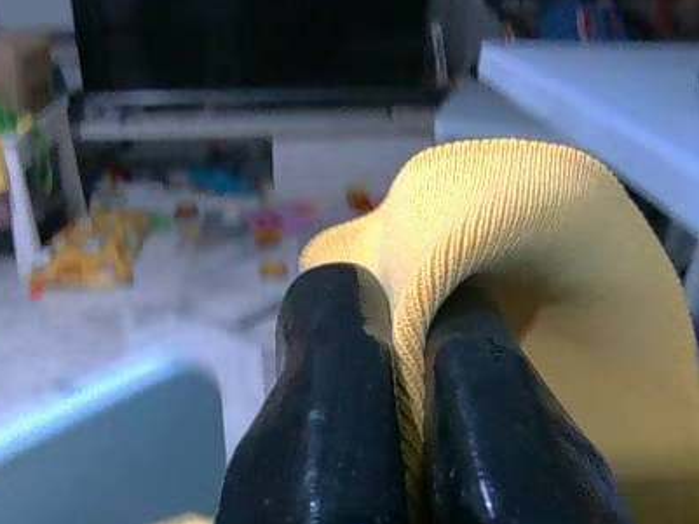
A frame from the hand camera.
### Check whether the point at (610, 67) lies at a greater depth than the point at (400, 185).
Yes

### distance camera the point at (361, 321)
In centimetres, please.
7.5

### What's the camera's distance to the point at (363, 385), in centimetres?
6.5

